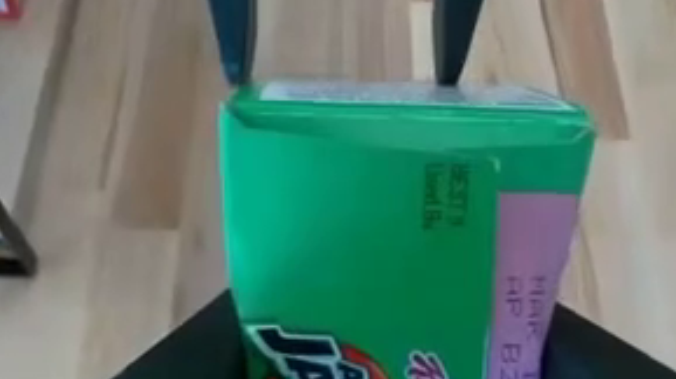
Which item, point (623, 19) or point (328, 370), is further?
point (623, 19)

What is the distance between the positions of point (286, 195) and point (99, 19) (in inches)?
17.22

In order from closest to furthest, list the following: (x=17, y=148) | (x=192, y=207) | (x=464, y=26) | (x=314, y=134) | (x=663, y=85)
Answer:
(x=314, y=134)
(x=464, y=26)
(x=17, y=148)
(x=192, y=207)
(x=663, y=85)

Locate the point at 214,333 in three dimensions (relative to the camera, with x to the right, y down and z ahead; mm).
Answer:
(-14, 16, 85)

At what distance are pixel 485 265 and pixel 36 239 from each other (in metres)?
0.367

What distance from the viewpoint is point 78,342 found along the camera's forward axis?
378 mm

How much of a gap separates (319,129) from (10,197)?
1.071 ft

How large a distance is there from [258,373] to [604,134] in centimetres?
41.8

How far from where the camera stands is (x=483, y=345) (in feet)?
0.278

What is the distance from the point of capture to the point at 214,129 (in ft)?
1.461

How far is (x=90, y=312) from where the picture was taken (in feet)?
1.266

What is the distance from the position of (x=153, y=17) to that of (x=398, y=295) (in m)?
0.435

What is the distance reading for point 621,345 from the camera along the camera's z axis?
0.087 m

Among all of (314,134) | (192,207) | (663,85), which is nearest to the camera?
(314,134)

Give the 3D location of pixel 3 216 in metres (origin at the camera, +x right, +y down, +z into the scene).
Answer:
(-0.153, 0.012, 0.341)

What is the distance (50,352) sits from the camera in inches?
14.73

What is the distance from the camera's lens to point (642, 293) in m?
0.415

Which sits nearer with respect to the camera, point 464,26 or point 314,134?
point 314,134

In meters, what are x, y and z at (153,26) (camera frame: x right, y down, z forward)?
(-0.118, -0.103, 0.479)

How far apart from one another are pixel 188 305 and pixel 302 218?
324mm

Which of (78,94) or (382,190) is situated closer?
(382,190)

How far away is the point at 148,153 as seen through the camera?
0.434 m

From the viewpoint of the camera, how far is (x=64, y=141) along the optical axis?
43.4 cm
